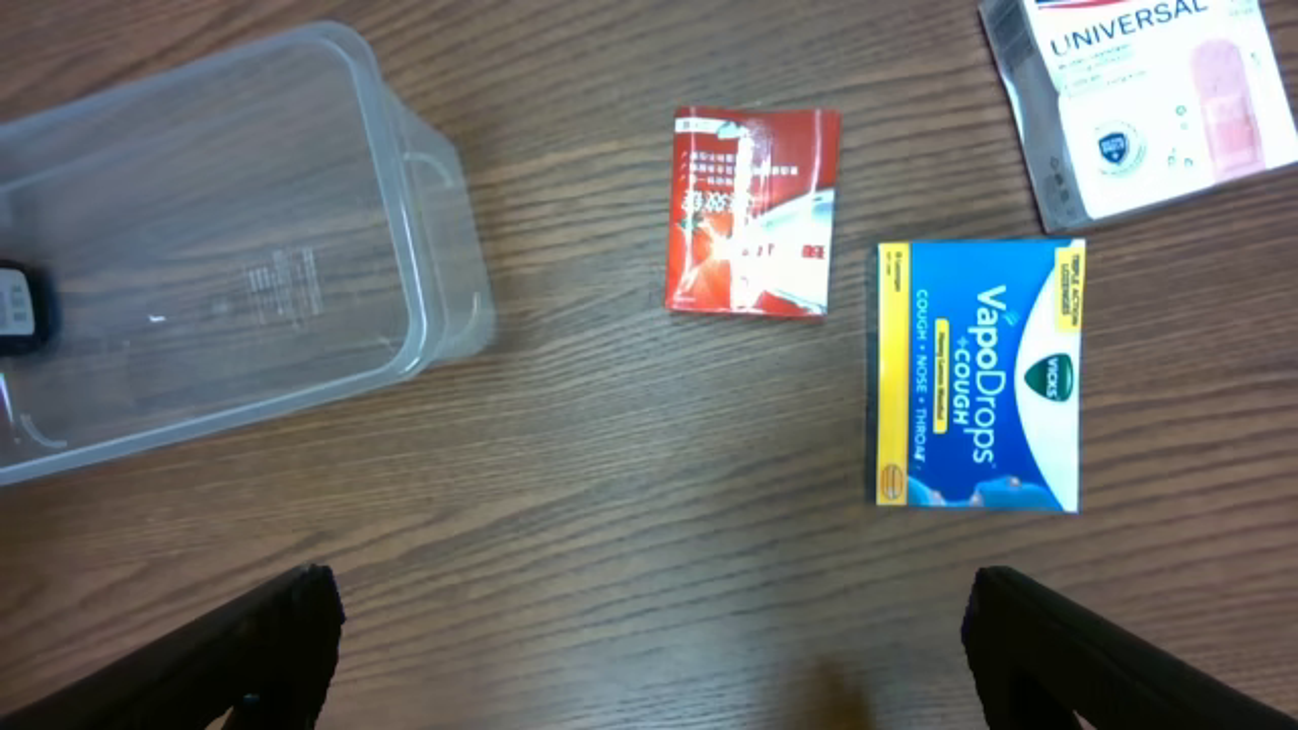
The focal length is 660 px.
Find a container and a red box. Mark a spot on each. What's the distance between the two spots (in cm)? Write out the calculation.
Container: pixel (236, 215), depth ~ 35.2 cm
Red box: pixel (755, 159), depth ~ 28.1 cm
Difference in the image plane ~ 26.7 cm
Depth difference = 35.2 - 28.1 = 7.1 cm
Total distance = sqrt(difference in the image plane**2 + depth difference**2) = sqrt(26.7**2 + 7.1**2) = 27.6 cm
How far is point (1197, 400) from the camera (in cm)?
28.5
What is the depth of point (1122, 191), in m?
0.253
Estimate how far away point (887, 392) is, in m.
0.279
